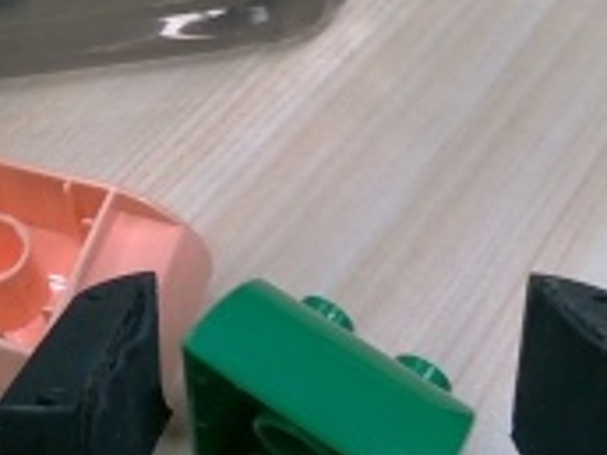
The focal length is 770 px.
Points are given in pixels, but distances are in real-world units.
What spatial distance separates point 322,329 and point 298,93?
0.298 ft

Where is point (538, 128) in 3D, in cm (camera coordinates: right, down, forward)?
(5.1, -2.1, 17.2)

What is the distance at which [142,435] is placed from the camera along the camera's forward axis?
0.277 feet

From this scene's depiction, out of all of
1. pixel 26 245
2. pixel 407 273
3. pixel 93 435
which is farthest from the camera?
pixel 407 273

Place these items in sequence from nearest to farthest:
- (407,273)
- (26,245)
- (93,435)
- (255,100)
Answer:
(93,435) → (26,245) → (407,273) → (255,100)

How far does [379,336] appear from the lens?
0.462 feet

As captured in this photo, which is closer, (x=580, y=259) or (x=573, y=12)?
(x=580, y=259)

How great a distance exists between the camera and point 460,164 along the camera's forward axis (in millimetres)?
165

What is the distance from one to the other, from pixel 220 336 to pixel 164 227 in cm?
4.5

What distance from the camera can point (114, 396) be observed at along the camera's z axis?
0.07m

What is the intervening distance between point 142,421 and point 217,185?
78mm

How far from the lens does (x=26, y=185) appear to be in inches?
4.98

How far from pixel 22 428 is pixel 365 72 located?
0.13 m

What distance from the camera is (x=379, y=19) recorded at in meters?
0.19

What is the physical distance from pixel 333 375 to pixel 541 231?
0.09 meters

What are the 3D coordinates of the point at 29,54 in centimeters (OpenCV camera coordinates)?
(-5.7, -3.5, 16.0)

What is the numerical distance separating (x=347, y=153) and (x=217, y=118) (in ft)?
0.10

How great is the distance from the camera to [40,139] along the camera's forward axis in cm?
15.8

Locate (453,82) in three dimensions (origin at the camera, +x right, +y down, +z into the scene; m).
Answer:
(0.034, -0.032, 0.178)

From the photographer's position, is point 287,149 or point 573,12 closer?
point 287,149

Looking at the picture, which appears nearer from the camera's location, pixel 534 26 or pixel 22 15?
pixel 22 15

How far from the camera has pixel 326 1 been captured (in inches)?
6.80

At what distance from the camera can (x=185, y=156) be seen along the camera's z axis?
0.524ft
